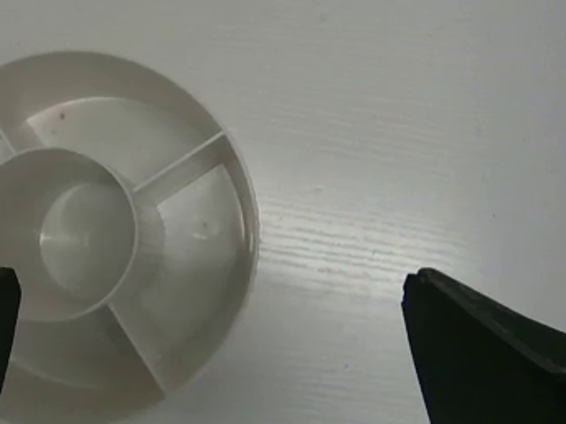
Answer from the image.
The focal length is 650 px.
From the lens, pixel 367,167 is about 35.2 cm away.
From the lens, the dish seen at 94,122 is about 30.3 cm away.
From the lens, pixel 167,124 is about 30.9 cm away.
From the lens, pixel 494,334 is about 10.6 cm away.
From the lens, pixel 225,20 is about 35.1 cm away.
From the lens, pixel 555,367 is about 9.1 cm away.
